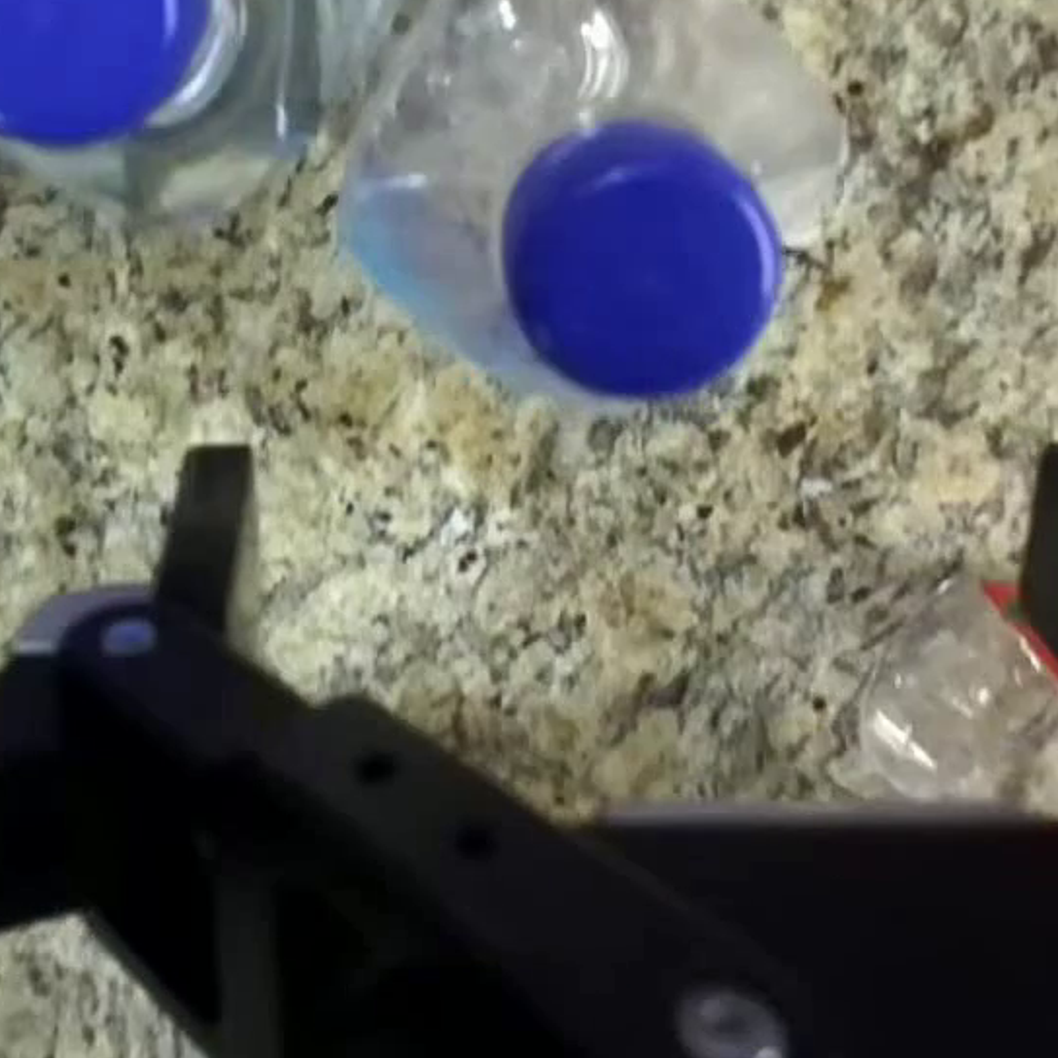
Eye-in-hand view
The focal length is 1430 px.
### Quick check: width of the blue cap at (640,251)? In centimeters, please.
around 3.0 centimeters

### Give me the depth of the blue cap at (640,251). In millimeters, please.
around 153 millimeters

